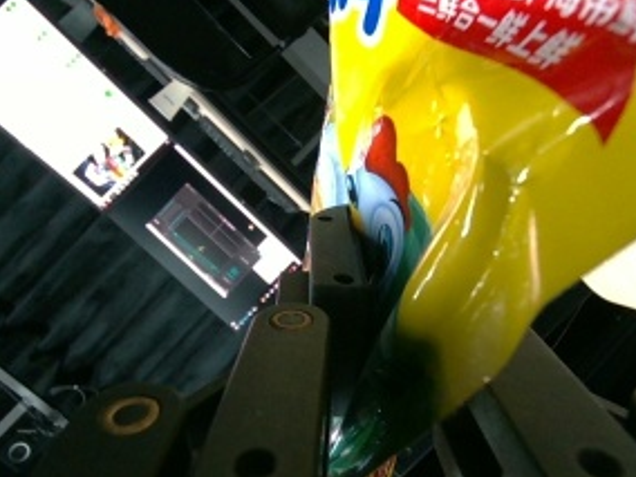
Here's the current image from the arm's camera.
- Give me the range from the camera to the bag seen at column 482, row 204.
A: 9.4 cm
B: 6.0 cm
- B
- The bag seen at column 482, row 204 to pixel column 173, row 131, how far?
A: 185.9 cm
B: 118.1 cm
- A
- Give the depth of pixel column 507, row 238 relative to the camera.
A: 5.9 cm
B: 27.8 cm
C: 12.8 cm
- A
